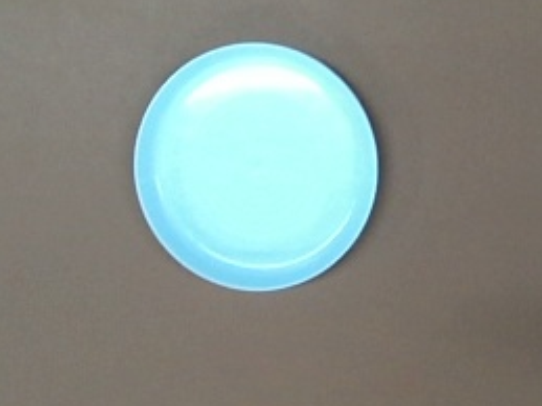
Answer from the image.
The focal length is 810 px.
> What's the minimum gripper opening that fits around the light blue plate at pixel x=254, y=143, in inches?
I'd put it at 7.3 in.
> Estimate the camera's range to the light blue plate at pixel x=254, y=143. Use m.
It's 0.617 m away.
